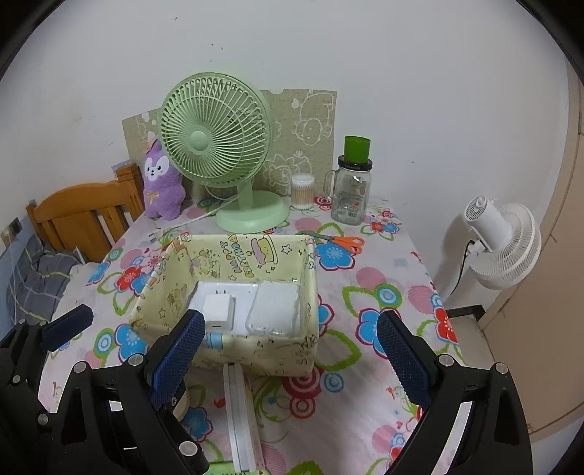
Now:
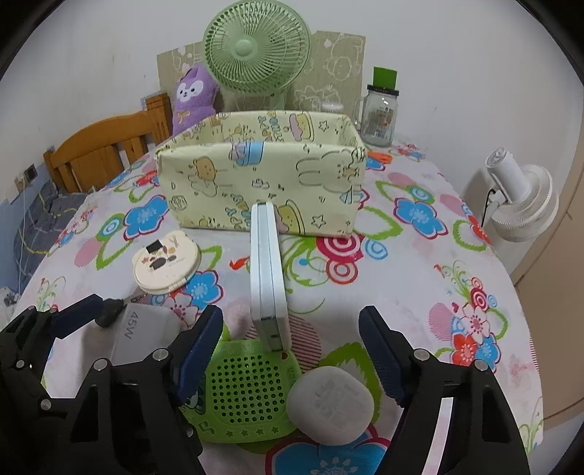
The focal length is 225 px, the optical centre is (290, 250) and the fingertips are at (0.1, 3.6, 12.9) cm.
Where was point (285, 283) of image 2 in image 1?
[258, 421]
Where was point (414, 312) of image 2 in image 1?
[361, 435]
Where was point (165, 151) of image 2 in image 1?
[139, 325]
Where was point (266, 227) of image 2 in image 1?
[236, 391]
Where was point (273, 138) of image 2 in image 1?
[237, 262]
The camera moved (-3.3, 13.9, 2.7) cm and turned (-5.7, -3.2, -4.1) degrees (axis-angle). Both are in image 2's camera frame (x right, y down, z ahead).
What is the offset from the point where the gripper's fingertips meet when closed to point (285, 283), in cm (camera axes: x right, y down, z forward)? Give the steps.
In image 1: (258, 421)
Lens distortion: too large to triangulate
Depth by eye ≈ 19.1 cm
Right of the camera = (x − centre x) × depth ÷ focal length = (285 − 290) × 19.1 ÷ 225 = -0.4 cm
Down from the camera = (y − centre y) × depth ÷ focal length = (283 − 250) × 19.1 ÷ 225 = 2.8 cm
Offset = (right, down, depth) − fingertips = (-0.4, 2.8, 19.1) − (0.1, 3.6, 12.9) = (-0.5, -0.8, 6.2) cm
Between the fingers? no
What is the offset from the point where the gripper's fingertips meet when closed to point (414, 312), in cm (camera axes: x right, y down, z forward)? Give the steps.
In image 1: (361, 435)
Lens distortion: too large to triangulate
Depth by eye ≈ 16.6 cm
Right of the camera ≈ 10.6 cm
Down from the camera ≈ 5.3 cm
Offset = (right, down, depth) − fingertips = (10.6, 5.3, 16.6) − (0.1, 3.6, 12.9) = (10.5, 1.7, 3.7) cm
Between the fingers? no
